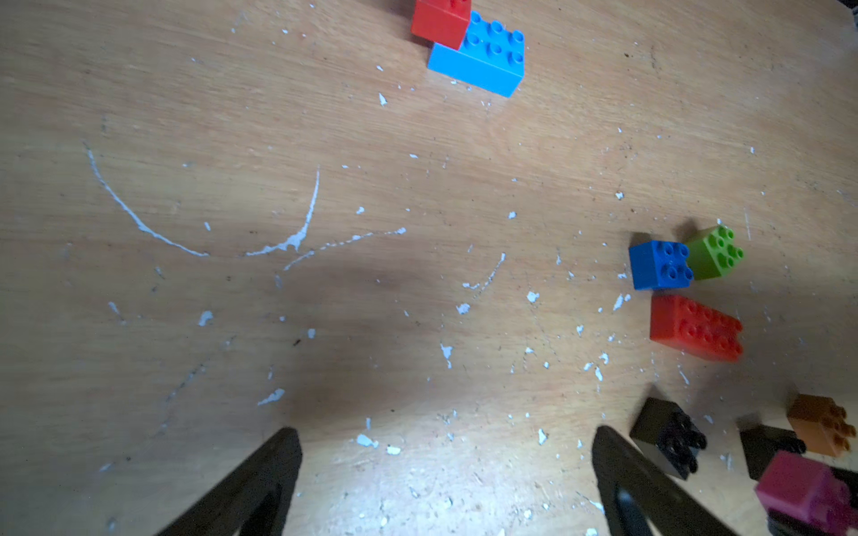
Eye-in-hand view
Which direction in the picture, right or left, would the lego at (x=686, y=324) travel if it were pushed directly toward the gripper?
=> Left.
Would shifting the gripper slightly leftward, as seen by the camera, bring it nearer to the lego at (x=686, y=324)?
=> No.
